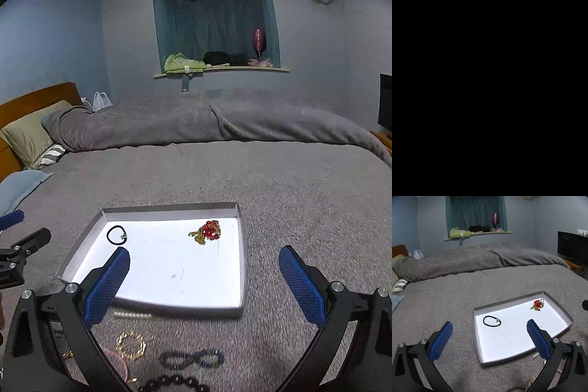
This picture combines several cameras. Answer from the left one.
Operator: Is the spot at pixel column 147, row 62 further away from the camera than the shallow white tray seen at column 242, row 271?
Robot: Yep
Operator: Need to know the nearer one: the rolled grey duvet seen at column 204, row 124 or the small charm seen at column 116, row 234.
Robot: The nearer one is the small charm.
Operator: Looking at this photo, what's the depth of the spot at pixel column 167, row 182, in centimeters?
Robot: 48.9 centimeters from the camera.
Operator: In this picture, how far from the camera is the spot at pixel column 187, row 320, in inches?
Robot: Maybe 7.6 inches.
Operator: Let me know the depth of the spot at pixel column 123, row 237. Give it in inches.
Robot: Its depth is about 13.3 inches.
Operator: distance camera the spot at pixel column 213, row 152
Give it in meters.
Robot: Roughly 0.603 meters from the viewpoint.
